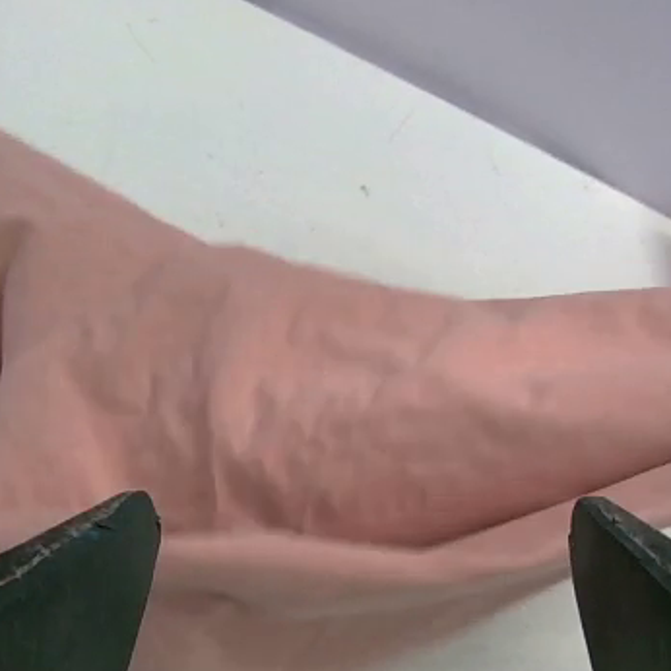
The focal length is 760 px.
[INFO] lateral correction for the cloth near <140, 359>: Left
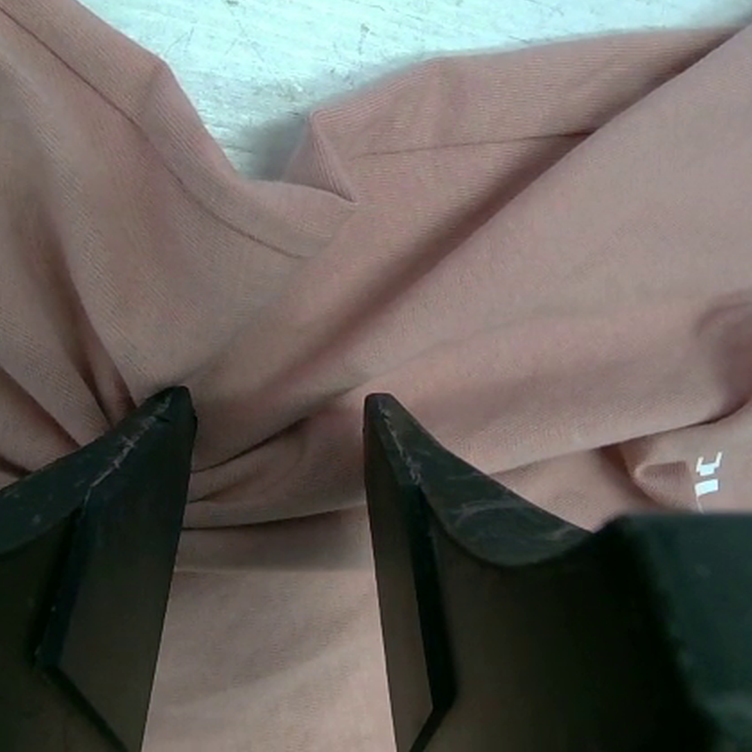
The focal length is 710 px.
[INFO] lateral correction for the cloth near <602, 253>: Right
